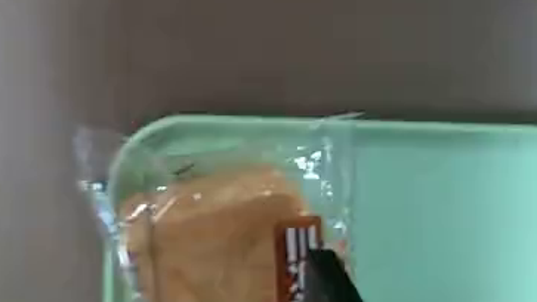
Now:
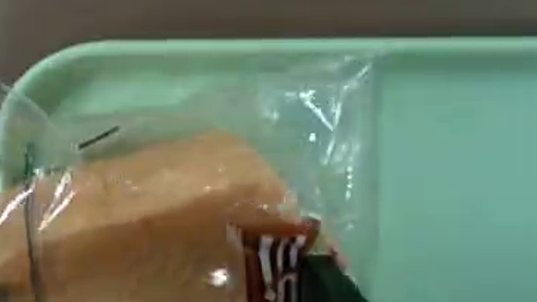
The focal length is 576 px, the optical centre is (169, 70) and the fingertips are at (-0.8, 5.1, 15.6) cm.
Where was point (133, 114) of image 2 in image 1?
[203, 156]
